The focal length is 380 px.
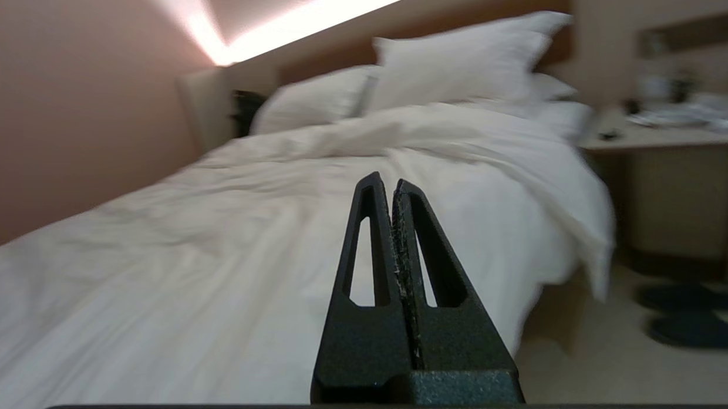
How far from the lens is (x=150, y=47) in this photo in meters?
2.28

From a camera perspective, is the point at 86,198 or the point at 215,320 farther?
the point at 86,198

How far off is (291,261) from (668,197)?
1.19 meters

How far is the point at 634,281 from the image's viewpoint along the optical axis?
128.3 cm

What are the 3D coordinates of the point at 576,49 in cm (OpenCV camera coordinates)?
(78.5, -57.3, 138.2)

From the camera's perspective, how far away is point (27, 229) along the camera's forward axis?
1958 millimetres

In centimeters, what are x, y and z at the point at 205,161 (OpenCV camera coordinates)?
(-74.6, -20.6, 177.5)

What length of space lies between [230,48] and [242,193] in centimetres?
185.1

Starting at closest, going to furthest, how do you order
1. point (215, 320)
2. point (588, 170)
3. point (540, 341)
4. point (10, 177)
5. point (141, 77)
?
point (215, 320) → point (588, 170) → point (540, 341) → point (10, 177) → point (141, 77)

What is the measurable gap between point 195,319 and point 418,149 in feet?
2.30

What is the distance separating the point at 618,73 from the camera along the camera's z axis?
1332mm

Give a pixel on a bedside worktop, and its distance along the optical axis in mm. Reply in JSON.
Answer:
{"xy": [661, 137], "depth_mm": 1032}

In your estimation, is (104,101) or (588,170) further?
(104,101)

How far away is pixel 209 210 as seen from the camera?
3.583 ft

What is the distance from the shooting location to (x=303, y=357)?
46.0cm

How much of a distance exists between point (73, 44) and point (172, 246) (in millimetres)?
1840

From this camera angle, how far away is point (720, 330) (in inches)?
41.20

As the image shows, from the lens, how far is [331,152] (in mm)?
1320
